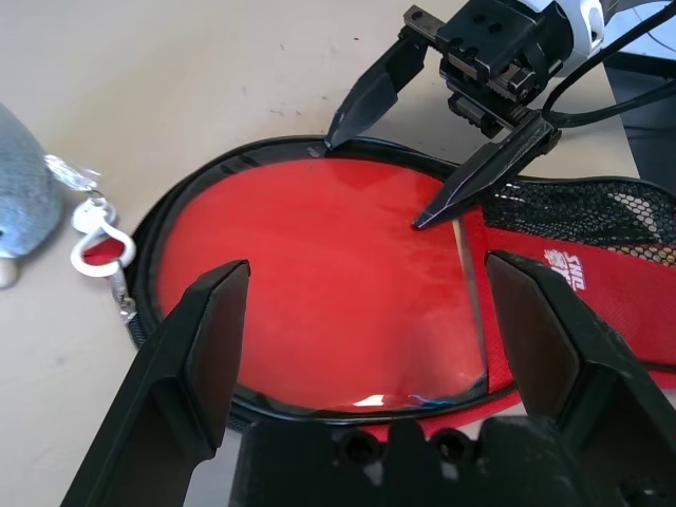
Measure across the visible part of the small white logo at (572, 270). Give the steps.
Physical size ≈ 2.2 cm
Endpoints: (550, 249), (584, 282)
Size in the image = √((584 - 550)² + (282 - 249)²) = 47 px
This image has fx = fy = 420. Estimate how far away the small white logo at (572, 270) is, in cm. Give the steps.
Distance = focal length · physical size / size in the image = 420 · 2.2 / 47 = 19.7 cm
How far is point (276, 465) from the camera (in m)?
0.058
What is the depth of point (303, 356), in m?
0.180
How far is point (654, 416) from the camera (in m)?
0.063
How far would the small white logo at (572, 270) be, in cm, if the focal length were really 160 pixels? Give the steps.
Distance = focal length · physical size / size in the image = 160 · 2.2 / 47 = 7.5 cm
